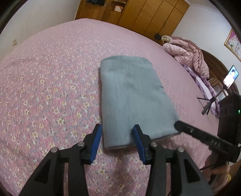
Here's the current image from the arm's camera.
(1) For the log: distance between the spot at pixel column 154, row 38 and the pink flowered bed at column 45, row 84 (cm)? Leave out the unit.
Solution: 296
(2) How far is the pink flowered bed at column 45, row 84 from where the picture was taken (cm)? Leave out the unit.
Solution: 15
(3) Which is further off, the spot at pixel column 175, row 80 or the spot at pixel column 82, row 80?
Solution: spot at pixel column 175, row 80
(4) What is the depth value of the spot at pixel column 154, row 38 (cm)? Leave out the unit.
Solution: 209
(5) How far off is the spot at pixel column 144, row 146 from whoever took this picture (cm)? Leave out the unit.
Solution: 8
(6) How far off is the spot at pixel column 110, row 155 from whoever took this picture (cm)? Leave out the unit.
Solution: 13
